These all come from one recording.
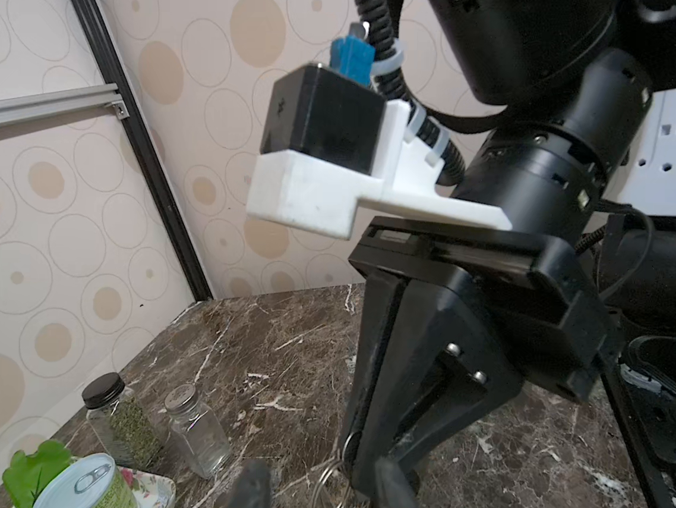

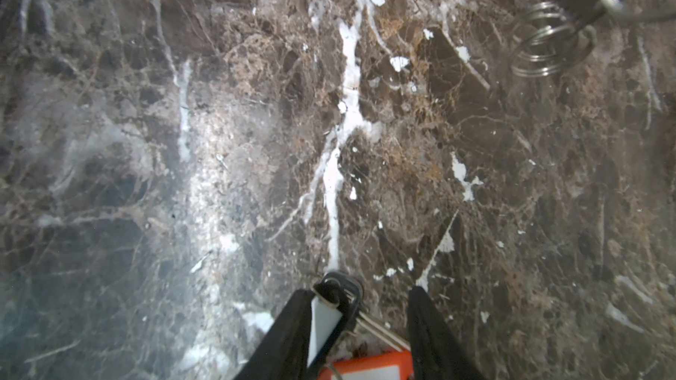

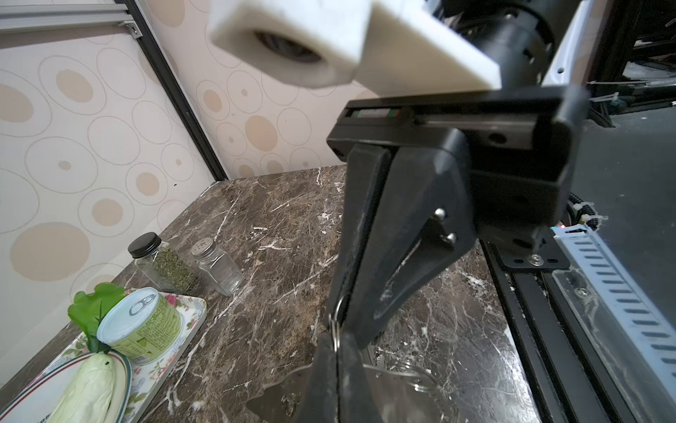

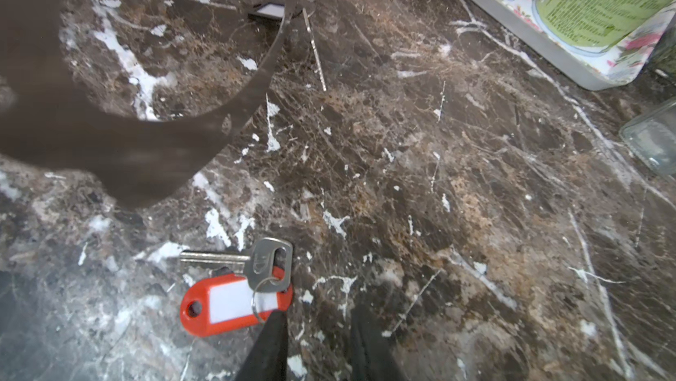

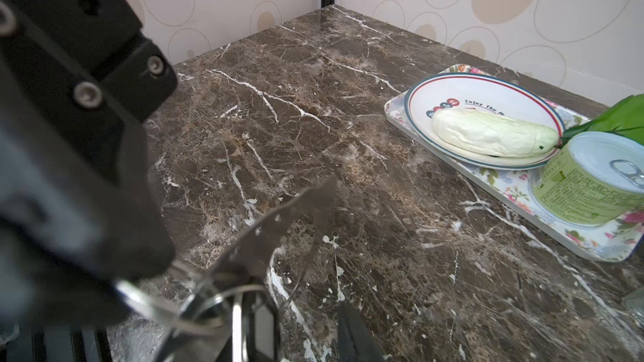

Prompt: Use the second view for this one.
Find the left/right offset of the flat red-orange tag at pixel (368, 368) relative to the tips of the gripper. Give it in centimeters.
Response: Right by 0.6 cm.

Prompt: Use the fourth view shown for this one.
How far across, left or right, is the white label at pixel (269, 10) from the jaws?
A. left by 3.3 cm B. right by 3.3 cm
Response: A. left by 3.3 cm

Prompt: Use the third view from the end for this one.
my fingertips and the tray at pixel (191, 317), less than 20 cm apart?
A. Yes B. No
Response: B. No

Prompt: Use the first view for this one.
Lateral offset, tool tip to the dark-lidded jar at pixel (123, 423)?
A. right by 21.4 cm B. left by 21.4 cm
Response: B. left by 21.4 cm

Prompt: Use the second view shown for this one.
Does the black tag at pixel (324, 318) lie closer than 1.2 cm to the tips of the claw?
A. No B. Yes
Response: A. No

